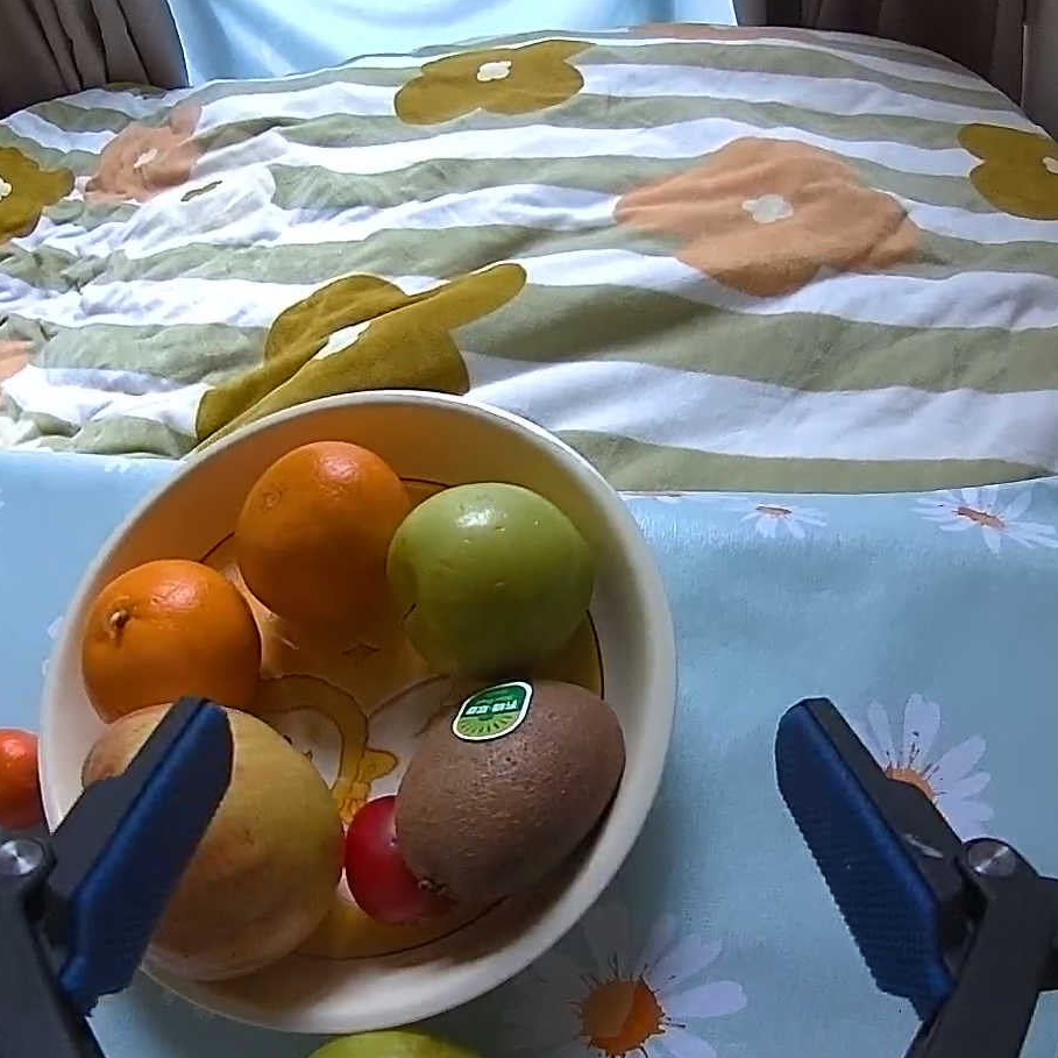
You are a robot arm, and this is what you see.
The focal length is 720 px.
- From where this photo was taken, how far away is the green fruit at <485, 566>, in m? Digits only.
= 0.175
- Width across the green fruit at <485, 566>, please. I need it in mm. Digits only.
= 53
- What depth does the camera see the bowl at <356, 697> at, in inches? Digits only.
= 8.4
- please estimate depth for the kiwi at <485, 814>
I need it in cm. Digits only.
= 14.6
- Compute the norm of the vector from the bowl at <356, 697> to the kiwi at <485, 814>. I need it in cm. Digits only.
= 8.1
